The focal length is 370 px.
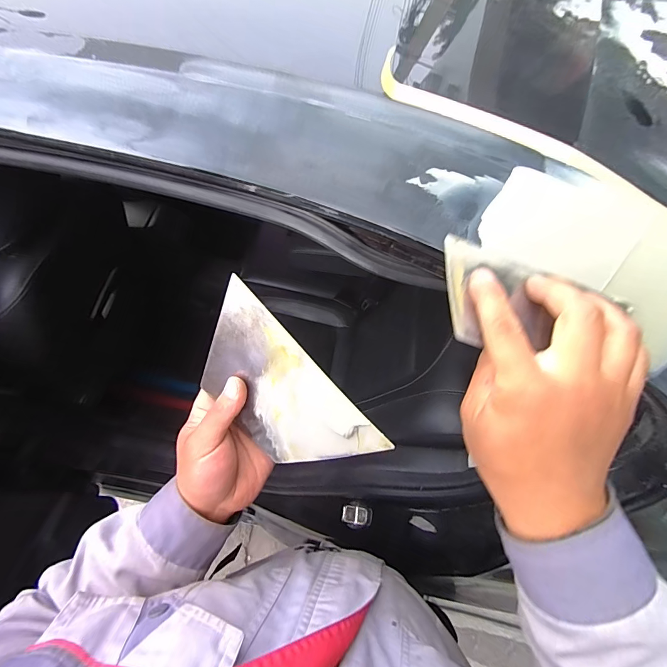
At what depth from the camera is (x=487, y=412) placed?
226 mm

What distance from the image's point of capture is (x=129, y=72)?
25.9cm

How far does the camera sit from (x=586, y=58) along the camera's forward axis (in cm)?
29.4

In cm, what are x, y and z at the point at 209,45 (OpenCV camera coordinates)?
(-43.4, -100.7, 128.3)

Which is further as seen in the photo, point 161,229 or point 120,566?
point 161,229

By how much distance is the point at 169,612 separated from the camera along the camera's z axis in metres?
0.254

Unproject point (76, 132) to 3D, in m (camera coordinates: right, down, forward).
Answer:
(-0.192, -0.150, 0.274)

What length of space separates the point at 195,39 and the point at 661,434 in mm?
1604

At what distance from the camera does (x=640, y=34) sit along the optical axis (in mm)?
325

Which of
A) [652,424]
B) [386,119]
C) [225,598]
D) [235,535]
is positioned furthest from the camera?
[235,535]

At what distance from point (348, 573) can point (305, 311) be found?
88.7cm

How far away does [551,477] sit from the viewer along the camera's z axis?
211mm

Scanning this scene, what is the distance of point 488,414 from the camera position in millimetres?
224

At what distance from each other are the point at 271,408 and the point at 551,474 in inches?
8.16

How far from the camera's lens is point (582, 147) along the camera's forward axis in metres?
0.264

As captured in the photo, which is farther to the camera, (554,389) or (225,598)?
(225,598)

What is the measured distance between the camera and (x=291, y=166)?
262 millimetres

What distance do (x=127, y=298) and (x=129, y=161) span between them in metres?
1.008

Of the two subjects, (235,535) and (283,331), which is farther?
(235,535)

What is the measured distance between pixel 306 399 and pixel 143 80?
260 millimetres

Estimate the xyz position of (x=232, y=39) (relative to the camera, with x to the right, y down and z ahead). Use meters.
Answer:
(-0.347, -1.012, 1.265)

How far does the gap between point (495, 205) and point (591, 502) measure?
19.6 centimetres

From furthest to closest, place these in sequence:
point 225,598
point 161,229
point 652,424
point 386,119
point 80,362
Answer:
point 161,229 > point 80,362 > point 652,424 > point 225,598 > point 386,119
